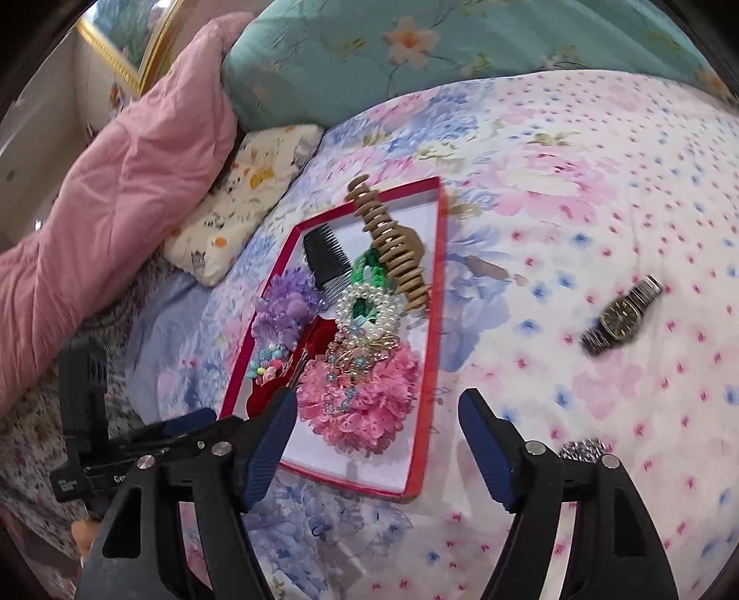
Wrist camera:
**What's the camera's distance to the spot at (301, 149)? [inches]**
21.4 inches.

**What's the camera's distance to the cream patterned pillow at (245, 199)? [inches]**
21.4 inches.

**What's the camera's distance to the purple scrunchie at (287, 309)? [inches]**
9.9 inches.

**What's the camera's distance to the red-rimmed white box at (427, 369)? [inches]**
7.1 inches.

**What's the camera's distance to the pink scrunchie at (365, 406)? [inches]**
6.8 inches.

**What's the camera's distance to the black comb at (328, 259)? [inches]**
12.6 inches.

